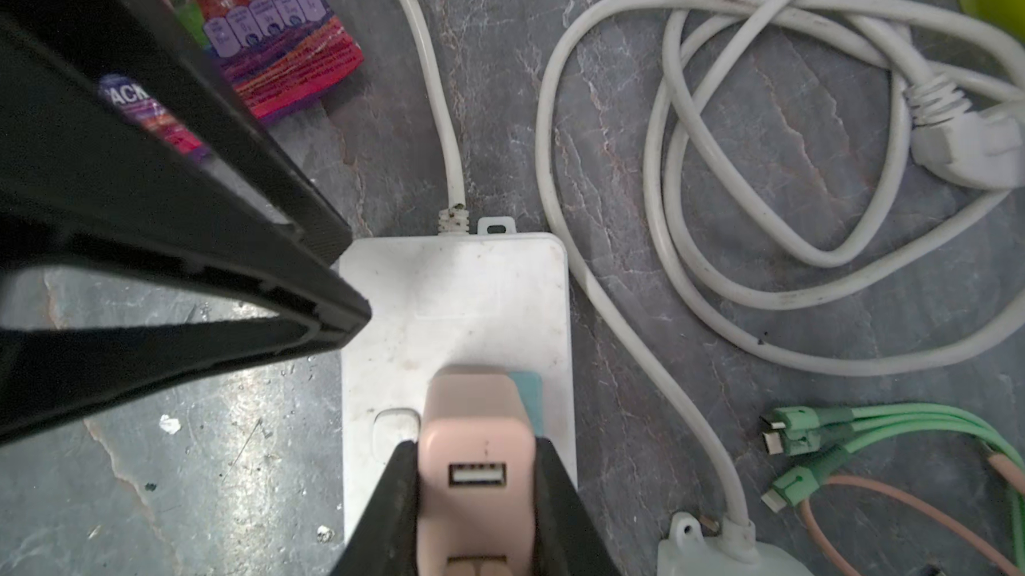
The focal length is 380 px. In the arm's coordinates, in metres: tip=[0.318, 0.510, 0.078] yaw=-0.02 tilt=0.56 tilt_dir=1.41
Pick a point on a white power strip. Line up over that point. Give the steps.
White power strip: pixel (453, 290)
Going straight down, the gripper lands at: (479, 472)
Offset right in the picture: about -0.007 m
Offset up in the picture: about 0.042 m
Picture right, in the arm's axes = (cos(yaw), sin(yaw)) = (cos(-0.02), sin(-0.02)) = (1.000, -0.020)
Picture up, in the arm's axes = (-sin(yaw), cos(yaw)) = (0.020, 1.000)
Move = offset right * picture right + offset up * picture up = -0.007 * (1.000, -0.020) + 0.042 * (0.020, 1.000) = (-0.006, 0.042) m
Target = tip + move = (0.318, 0.510) + (-0.006, 0.042) = (0.312, 0.552) m
Distance to move = sqrt((-0.006)^2 + 0.042^2) = 0.042 m
Lined up before the move (within 0.02 m)? 0.042 >= 0.02, so no
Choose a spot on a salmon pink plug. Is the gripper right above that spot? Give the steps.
Salmon pink plug: pixel (473, 420)
Going straight down, the gripper lands at: (479, 472)
Offset right in the picture: about -0.003 m
Offset up in the picture: about 0.016 m
Picture right, in the arm's axes = (cos(yaw), sin(yaw)) = (cos(-0.02), sin(-0.02)) = (1.000, -0.020)
Picture up, in the arm's axes = (-sin(yaw), cos(yaw)) = (0.020, 1.000)
Move = offset right * picture right + offset up * picture up = -0.003 * (1.000, -0.020) + 0.016 * (0.020, 1.000) = (-0.003, 0.016) m
Target = tip + move = (0.318, 0.510) + (-0.003, 0.016) = (0.315, 0.526) m
Distance to move = sqrt((-0.003)^2 + 0.016^2) = 0.016 m
Lined up (within 0.02 m)? 0.016 < 0.02, so yes
